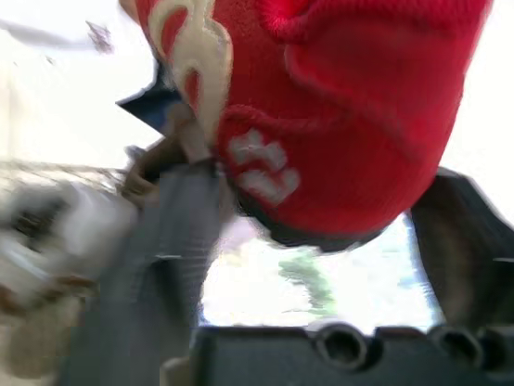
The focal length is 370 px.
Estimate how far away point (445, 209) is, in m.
0.075
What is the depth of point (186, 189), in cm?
8.5
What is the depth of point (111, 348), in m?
0.063
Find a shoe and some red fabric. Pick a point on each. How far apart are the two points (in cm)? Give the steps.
Shoe: at (57, 235), depth ~ 20.4 cm
Red fabric: at (347, 77), depth ~ 6.1 cm
Difference across the image ~ 14.7 cm
Depth difference = 20.4 - 6.1 = 14.3 cm
Straight-line distance = sqrt(difference across the image**2 + depth difference**2) = sqrt(14.7**2 + 14.3**2) = 20.5 cm
